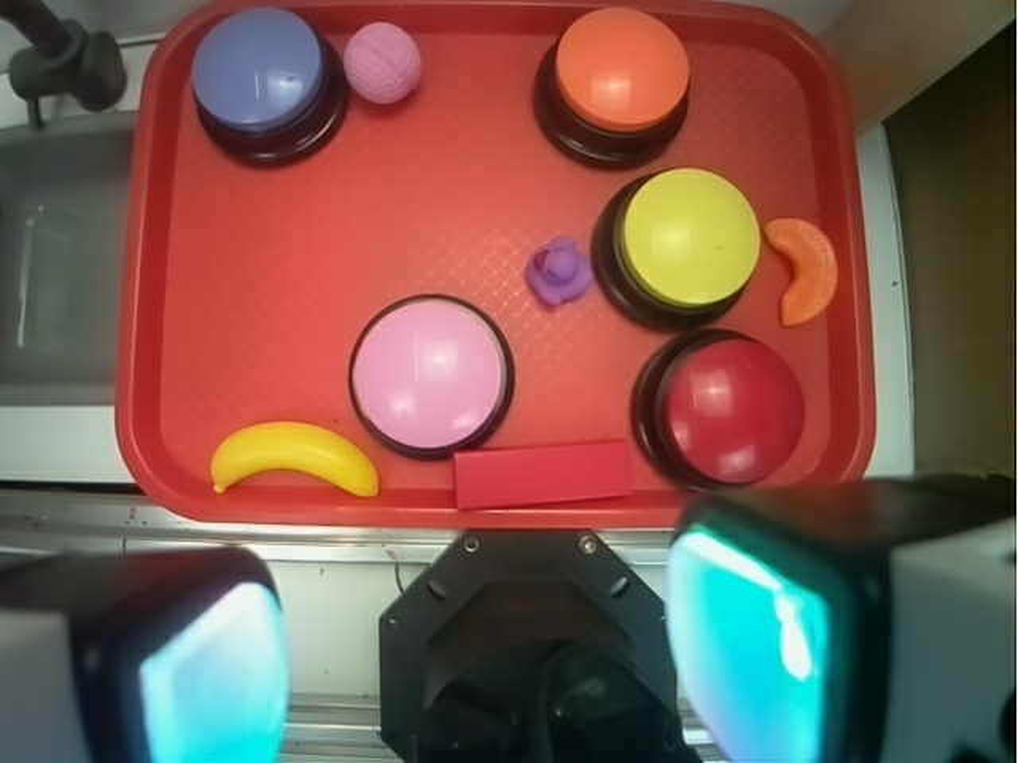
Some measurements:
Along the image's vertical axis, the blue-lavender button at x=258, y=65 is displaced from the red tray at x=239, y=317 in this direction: up.
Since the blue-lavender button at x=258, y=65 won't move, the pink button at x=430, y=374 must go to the left in the image to meet it.
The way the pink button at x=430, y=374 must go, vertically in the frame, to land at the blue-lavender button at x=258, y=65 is up.
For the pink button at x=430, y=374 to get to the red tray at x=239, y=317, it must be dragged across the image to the left.
